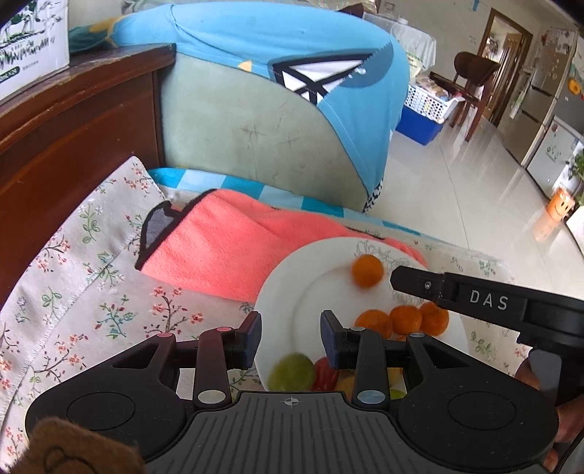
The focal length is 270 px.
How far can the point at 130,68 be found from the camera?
20.6 cm

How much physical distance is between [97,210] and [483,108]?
2538mm

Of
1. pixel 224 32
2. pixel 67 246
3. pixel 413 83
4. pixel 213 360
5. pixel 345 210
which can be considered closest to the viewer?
pixel 213 360

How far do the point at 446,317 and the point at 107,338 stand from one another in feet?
0.990

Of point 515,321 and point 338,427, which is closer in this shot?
point 338,427

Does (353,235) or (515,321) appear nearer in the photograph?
(515,321)

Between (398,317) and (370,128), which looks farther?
(370,128)

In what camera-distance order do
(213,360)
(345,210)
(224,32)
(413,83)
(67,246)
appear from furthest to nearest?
(413,83), (345,210), (224,32), (67,246), (213,360)

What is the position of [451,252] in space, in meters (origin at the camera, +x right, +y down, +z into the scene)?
(0.220, 0.001, 0.332)

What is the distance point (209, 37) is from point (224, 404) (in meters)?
0.356

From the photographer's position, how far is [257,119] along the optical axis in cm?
30.8

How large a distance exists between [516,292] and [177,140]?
423 mm

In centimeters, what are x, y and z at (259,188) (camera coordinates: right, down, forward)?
(-4.5, -8.7, 36.3)

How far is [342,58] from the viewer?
23.0cm

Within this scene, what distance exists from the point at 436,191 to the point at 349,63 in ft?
3.529

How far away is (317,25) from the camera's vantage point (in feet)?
0.701

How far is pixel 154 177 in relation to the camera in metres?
0.327

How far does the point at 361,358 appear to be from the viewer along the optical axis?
8.0 centimetres

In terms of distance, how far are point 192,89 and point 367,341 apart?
0.358 m

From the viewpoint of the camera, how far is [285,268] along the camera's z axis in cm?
23.7

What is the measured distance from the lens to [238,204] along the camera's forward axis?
0.286 m

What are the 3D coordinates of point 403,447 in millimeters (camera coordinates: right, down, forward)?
(23, 41, 42)

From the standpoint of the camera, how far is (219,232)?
244 millimetres
